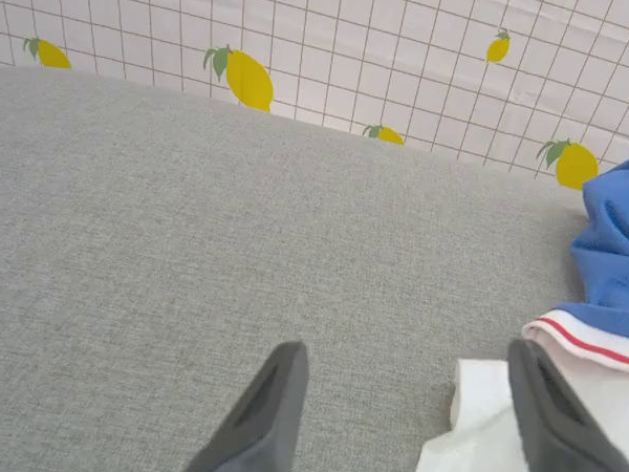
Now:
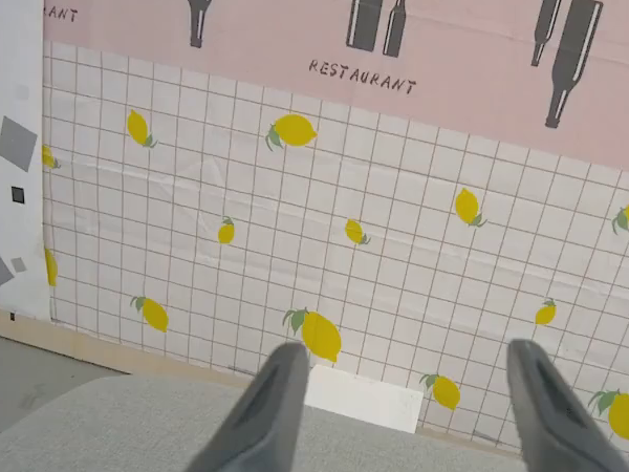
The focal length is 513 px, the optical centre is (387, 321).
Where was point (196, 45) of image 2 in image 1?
out of view
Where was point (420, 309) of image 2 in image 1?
[360, 45]
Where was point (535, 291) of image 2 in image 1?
[487, 19]
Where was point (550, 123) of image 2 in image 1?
out of view
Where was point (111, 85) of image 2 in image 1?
out of view
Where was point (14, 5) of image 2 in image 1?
out of view
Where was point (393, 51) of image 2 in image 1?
out of view
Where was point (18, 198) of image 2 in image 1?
out of view
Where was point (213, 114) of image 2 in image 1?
out of view
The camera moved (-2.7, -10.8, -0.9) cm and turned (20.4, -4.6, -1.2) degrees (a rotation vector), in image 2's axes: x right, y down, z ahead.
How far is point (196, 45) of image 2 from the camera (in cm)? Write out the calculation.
Match in image 1: out of view, so can't triangulate
Depth ≈ 82.1 cm
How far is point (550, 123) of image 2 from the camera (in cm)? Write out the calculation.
Match in image 1: out of view, so can't triangulate
Depth ≈ 78.5 cm
